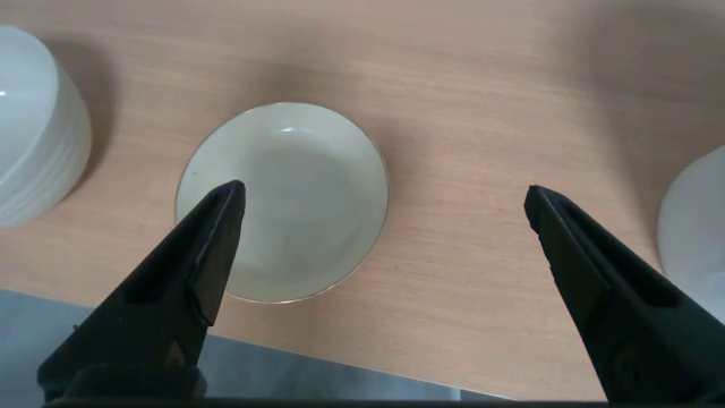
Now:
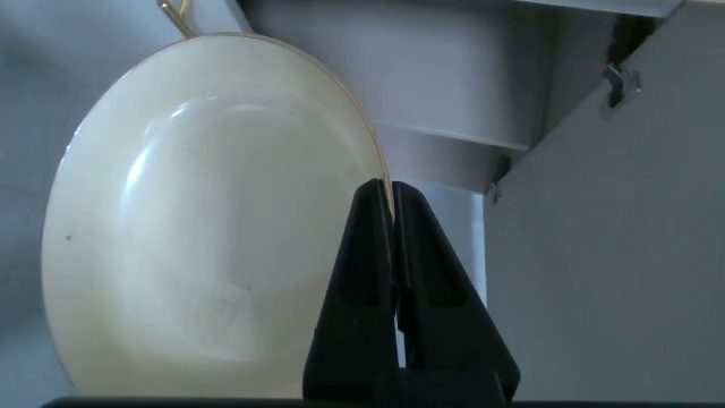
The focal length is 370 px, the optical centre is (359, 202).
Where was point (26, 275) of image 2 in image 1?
out of view
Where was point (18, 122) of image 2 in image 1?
out of view
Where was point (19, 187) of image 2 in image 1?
out of view
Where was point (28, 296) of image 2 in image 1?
out of view
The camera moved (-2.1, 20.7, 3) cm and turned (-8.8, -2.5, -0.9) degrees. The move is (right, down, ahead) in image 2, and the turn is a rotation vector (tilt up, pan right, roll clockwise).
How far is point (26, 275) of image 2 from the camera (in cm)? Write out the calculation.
Same point in image 1: out of view, so can't triangulate
Estimated depth ≈ 65.4 cm
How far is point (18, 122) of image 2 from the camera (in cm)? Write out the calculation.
Same point in image 1: out of view, so can't triangulate
Estimated depth ≈ 58.9 cm
